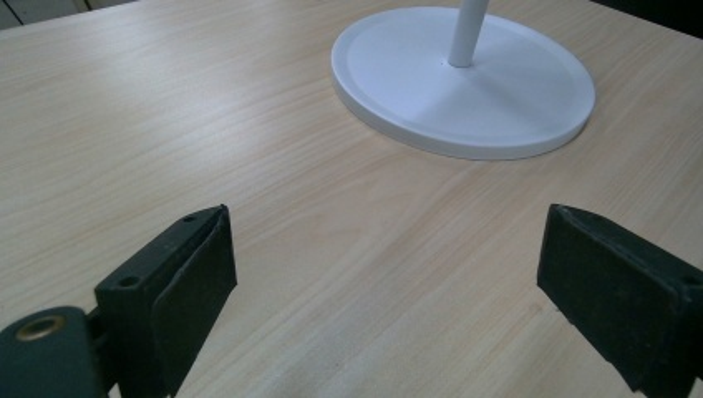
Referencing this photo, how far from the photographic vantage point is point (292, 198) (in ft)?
0.687

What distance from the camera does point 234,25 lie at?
0.345 meters

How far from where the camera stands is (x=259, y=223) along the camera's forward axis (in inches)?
7.78

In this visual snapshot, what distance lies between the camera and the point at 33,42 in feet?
1.017

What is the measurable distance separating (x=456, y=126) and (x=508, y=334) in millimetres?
134

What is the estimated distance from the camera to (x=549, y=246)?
0.092 metres

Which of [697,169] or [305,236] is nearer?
[305,236]

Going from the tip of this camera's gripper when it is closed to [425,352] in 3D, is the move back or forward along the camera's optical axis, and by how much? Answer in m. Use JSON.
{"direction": "forward", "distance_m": 0.043}

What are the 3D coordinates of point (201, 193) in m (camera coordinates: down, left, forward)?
(-0.004, 0.087, 0.209)

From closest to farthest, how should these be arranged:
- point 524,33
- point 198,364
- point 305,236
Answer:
point 198,364 → point 305,236 → point 524,33

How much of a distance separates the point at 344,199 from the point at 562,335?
0.419 ft

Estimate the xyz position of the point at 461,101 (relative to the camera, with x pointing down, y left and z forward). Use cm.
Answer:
(-7.0, -7.9, 26.0)

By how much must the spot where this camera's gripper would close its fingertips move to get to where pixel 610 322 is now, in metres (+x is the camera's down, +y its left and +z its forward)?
(0.017, -0.043, -0.042)

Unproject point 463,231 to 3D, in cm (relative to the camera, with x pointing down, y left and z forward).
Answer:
(1.8, -6.2, 19.9)

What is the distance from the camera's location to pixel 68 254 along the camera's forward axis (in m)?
0.180

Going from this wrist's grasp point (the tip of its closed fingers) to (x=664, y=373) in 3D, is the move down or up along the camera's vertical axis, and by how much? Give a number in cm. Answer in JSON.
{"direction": "down", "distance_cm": 2.2}

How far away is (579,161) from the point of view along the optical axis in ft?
0.789

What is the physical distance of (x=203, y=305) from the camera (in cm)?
7.7

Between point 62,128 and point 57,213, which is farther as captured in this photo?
point 62,128

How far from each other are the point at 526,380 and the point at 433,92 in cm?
19.5

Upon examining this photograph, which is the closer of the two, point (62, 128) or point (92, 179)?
point (92, 179)

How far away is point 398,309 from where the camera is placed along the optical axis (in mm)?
169

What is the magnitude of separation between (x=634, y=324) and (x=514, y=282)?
0.391 feet

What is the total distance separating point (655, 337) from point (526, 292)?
0.122 m

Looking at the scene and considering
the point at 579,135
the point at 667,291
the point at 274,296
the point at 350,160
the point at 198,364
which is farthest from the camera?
the point at 579,135

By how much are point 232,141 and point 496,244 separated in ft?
0.574

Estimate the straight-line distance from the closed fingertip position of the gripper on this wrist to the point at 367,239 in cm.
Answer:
8.1
